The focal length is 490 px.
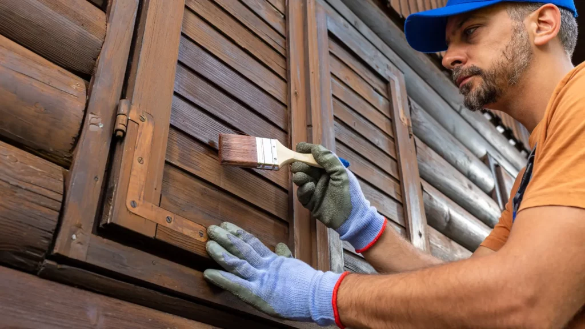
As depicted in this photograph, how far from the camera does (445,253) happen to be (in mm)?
3318

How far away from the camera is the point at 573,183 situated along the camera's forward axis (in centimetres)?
131

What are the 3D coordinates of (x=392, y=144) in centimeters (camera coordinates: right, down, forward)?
(64, -13, 316)

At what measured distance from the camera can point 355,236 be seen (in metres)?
2.09

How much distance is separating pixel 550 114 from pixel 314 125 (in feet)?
3.59

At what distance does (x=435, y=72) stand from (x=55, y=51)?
3347mm

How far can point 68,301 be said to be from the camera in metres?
1.22

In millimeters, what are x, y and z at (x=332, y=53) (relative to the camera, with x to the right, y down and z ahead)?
(239, -668, 2967)

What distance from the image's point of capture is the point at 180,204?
1618 millimetres

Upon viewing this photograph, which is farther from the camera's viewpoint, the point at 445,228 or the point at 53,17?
the point at 445,228

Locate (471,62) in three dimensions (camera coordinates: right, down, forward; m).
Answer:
(0.78, -0.44, 2.15)

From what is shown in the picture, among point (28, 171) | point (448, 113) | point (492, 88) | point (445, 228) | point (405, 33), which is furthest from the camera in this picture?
point (448, 113)

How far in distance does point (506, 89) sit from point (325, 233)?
3.15ft

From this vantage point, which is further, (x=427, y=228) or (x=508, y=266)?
(x=427, y=228)

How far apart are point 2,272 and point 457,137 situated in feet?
13.2

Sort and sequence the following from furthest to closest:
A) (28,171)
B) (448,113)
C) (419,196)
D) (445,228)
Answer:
(448,113)
(445,228)
(419,196)
(28,171)

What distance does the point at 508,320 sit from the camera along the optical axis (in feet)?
4.23

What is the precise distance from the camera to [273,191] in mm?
2021

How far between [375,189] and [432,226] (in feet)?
3.24

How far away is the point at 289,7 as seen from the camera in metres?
2.71

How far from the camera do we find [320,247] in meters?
2.08

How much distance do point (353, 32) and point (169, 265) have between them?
2305mm

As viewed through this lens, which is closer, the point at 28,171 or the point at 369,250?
the point at 28,171
